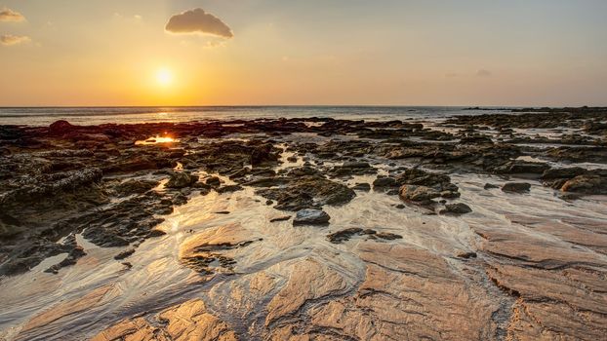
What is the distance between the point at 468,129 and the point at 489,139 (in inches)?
465

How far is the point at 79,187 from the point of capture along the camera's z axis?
8.80 metres

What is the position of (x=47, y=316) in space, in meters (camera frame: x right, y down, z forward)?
(-3.07, 1.75, 4.05)

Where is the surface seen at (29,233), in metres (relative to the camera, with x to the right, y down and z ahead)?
(-5.32, 1.22, 6.57)

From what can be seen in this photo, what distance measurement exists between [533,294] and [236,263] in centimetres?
409

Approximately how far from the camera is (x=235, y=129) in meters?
35.4

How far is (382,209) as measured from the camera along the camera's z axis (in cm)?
800

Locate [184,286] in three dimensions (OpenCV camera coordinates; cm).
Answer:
(-164, 162, 468)

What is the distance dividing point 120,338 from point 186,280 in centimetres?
133

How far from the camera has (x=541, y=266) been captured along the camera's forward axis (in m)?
4.95

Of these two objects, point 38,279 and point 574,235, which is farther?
point 574,235

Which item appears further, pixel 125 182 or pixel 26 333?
pixel 125 182

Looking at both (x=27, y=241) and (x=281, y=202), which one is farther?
(x=281, y=202)

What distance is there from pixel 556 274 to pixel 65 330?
6.25 metres

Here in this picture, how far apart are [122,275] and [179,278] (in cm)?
90

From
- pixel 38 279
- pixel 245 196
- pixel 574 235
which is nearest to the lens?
pixel 38 279

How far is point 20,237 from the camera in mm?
6383

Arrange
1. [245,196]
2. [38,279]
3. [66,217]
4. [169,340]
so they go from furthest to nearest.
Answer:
[245,196] → [66,217] → [38,279] → [169,340]

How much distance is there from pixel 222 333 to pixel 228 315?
35 centimetres

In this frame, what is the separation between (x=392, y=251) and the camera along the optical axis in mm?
5648

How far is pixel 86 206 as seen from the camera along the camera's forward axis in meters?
8.34

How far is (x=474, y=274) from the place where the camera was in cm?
477

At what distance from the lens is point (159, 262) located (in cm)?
548
